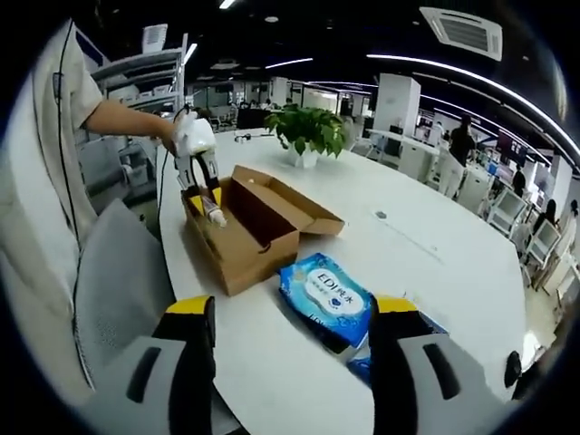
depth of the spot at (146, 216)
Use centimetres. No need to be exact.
Maybe 165 centimeters.

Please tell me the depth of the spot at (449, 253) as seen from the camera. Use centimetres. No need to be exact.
42 centimeters or so.

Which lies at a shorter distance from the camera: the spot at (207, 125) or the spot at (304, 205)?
The spot at (207, 125) is in front.

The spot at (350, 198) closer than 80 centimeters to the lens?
Yep

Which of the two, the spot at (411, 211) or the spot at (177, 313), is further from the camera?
The spot at (411, 211) is further away.

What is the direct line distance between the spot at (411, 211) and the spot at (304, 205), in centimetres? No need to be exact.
About 42 centimeters apart.

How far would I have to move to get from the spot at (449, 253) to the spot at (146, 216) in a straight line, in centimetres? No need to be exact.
They're about 240 centimeters apart.

